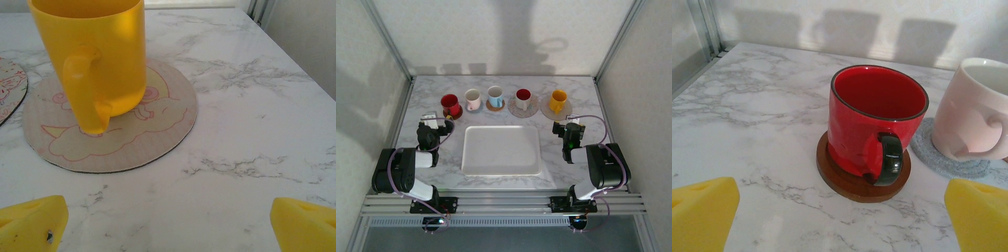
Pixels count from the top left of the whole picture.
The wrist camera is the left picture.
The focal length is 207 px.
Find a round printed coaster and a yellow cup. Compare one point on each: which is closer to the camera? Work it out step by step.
Round printed coaster: at (113, 131), depth ≈ 19.5 cm
Yellow cup: at (97, 58), depth ≈ 13.8 cm
Comparison: 13.8 < 19.5
Closer to the camera: yellow cup
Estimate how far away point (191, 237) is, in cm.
14.2
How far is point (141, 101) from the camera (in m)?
0.224
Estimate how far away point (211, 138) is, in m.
0.199
